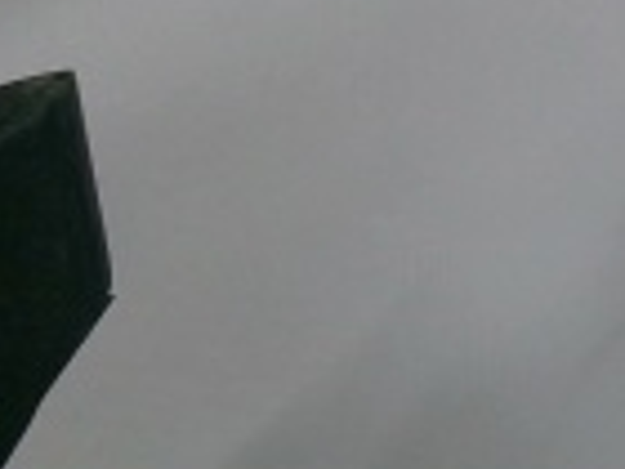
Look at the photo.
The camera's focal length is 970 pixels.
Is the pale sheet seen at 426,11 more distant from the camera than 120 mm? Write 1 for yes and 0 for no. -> 1
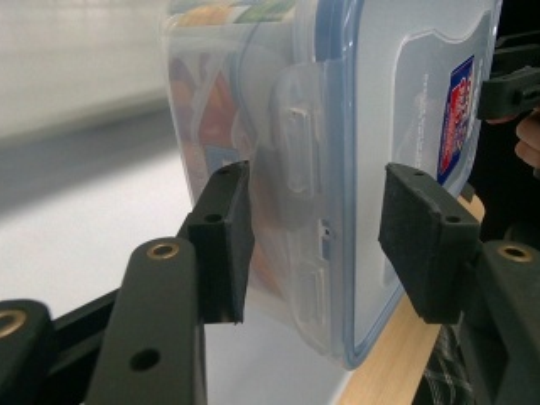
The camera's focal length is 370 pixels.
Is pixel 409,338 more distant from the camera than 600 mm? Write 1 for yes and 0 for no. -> 0
